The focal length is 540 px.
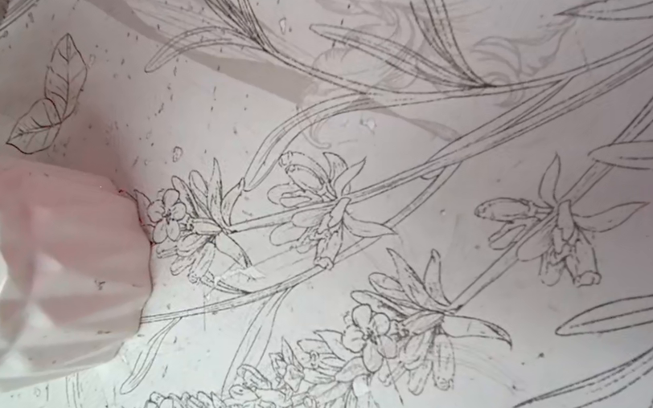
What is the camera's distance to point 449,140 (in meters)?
0.202

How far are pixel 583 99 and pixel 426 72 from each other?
50 millimetres

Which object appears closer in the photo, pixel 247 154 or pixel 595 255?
pixel 595 255

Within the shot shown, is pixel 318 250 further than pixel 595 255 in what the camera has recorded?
Yes

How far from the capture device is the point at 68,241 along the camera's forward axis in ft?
0.628

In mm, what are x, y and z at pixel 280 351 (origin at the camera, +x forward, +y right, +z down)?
(216, -20, 55)

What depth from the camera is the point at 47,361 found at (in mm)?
192

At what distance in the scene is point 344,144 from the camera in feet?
0.703

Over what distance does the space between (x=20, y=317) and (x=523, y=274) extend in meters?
0.170

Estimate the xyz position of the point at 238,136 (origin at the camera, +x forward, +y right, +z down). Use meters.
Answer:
(0.230, -0.039, -0.027)

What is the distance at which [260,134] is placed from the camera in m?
0.226

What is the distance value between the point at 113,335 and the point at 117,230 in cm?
4.3

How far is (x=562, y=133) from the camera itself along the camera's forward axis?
0.629 ft

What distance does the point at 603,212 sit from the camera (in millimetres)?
186

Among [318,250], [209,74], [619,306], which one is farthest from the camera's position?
[209,74]

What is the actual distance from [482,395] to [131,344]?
0.150 metres

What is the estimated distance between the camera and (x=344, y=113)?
0.215m

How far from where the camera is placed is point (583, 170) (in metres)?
0.189

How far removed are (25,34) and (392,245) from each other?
224mm

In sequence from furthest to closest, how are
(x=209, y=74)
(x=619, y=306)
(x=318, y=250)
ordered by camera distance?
(x=209, y=74) > (x=318, y=250) > (x=619, y=306)

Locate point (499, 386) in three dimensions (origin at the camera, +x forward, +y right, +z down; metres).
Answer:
(0.191, 0.055, 0.057)

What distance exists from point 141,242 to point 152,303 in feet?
0.089
